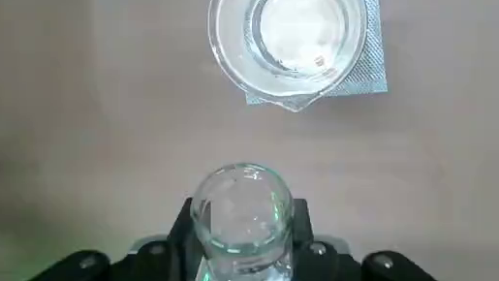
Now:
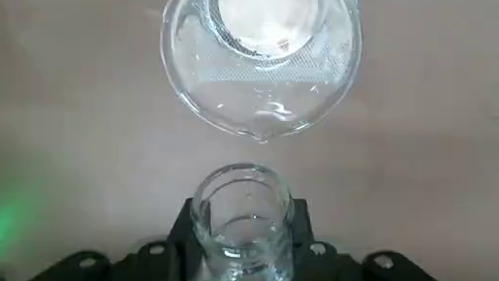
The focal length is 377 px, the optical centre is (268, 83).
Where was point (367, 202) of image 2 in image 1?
[439, 249]
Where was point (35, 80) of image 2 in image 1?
[115, 137]
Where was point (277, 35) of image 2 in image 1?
[313, 54]
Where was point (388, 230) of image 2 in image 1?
out of view
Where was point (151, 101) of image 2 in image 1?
[212, 149]
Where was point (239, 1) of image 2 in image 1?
[277, 27]
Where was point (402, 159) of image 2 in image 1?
[469, 196]
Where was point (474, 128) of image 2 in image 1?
out of view
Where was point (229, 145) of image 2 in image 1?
hidden
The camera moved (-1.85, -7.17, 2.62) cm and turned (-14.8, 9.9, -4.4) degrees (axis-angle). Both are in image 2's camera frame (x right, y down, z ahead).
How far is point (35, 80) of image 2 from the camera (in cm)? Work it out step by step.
Same point in image 1: (115, 137)
Lens distortion: small
With the camera's turn undone = (115, 137) rotated by (14.8, -9.9, 4.4) degrees = (32, 24)
Disparity in y = 24 - 80 = -56 px
Pixels from centre = 24 - 83 = -59 px
Depth = (focal length * move down - pixels from centre * move ahead) / disparity = (377 * (-7.17) - (-59) * 2.62) / (-56) = (-2703.09 - (-154.58)) / (-56) = -2548.51 / (-56) = 45.5 cm
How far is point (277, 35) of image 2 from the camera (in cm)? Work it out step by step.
Same point in image 1: (313, 54)
Lens distortion: small
With the camera's turn undone = (313, 54) rotated by (14.8, -9.9, 4.4) degrees = (254, -47)
Disparity in y = -47 - 35 = -82 px
Pixels from centre = -47 - 83 = -130 px
Depth = (focal length * move down - pixels from centre * move ahead) / disparity = (377 * (-7.17) - (-130) * 2.62) / (-82) = (-2703.09 - (-340.6)) / (-82) = -2362.49 / (-82) = 28.8 cm
